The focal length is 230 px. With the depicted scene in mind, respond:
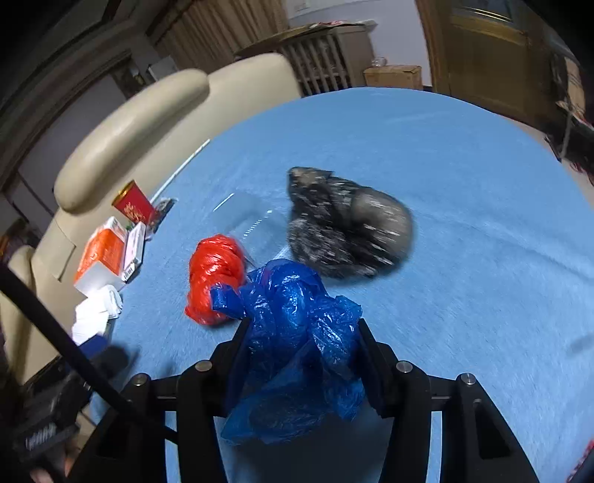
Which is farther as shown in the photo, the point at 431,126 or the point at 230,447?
the point at 431,126

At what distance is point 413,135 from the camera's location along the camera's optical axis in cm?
25.6

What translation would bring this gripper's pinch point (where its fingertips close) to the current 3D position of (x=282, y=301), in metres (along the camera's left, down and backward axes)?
(0.009, -0.019, 0.028)

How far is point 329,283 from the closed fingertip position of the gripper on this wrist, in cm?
5.7

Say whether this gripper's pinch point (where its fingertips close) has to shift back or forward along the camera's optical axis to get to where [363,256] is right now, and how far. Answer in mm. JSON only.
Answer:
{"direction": "forward", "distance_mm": 26}

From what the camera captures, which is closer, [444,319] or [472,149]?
[444,319]

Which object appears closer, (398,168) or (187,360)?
(187,360)

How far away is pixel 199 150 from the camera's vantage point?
505 millimetres

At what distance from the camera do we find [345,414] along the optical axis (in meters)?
0.09

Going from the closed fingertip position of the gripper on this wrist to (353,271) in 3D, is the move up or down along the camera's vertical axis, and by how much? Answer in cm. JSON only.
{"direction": "up", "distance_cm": 2.9}

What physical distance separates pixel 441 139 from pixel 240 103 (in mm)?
594

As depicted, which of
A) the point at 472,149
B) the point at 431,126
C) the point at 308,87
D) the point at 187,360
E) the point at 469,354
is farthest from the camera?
the point at 308,87

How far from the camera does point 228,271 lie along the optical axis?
17.2 cm

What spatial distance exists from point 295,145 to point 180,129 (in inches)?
15.02

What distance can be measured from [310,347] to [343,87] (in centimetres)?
207.6

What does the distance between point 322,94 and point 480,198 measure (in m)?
0.50

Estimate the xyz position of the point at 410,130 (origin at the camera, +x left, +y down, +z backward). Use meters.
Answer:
(-0.162, -0.193, -0.266)

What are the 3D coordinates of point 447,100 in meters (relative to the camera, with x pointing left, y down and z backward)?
(-0.301, -0.329, -0.304)

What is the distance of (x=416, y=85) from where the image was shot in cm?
132.3

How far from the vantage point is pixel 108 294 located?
24.4 centimetres

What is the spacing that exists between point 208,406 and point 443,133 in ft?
1.24

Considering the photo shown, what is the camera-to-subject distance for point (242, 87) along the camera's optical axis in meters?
0.54

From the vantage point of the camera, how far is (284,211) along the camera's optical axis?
244 mm

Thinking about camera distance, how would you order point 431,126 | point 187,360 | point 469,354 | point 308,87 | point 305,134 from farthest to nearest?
point 308,87
point 305,134
point 431,126
point 187,360
point 469,354

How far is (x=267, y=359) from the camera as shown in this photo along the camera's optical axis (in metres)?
0.09

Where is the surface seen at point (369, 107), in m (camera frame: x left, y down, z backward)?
(-0.130, -0.293, -0.347)

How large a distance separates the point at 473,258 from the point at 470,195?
3.07 inches
